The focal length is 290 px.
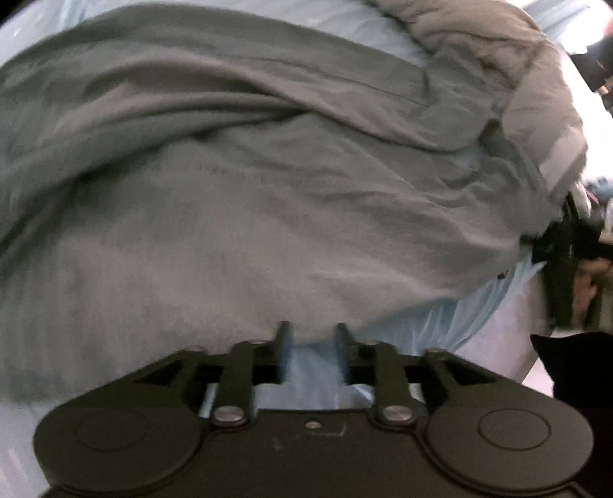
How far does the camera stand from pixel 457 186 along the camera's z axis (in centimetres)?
37.8

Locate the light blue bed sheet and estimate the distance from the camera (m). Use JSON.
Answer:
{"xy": [475, 318], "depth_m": 0.353}

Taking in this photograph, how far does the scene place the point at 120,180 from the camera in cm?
19.8

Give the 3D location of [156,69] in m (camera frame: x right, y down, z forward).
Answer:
(-0.144, -0.179, 0.194)

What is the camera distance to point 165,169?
21.1 cm

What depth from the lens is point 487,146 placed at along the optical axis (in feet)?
1.361

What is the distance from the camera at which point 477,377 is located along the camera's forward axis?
7.4 centimetres

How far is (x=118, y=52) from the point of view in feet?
0.611

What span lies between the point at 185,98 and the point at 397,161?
260mm

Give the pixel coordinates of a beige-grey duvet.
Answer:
(479, 38)

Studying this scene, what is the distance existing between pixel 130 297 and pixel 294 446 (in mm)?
192

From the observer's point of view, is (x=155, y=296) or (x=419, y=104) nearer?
(x=155, y=296)

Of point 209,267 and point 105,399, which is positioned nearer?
point 105,399

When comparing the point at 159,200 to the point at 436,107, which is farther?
the point at 436,107

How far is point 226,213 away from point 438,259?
24.2 centimetres

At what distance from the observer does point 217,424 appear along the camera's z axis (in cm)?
5.4

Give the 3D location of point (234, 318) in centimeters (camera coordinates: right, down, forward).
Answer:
(-5.8, 4.5, 21.4)

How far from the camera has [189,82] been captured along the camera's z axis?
0.211 meters

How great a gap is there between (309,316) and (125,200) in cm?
18.7
